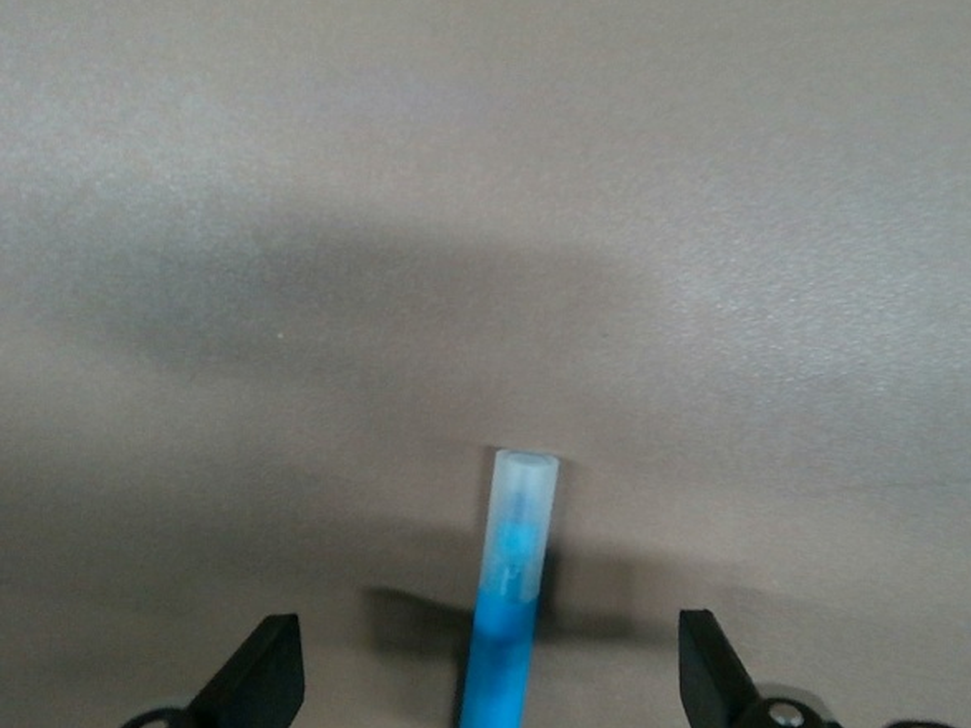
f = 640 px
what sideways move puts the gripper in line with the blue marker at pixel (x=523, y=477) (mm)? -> Right: 8 millimeters
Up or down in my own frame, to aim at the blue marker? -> Up
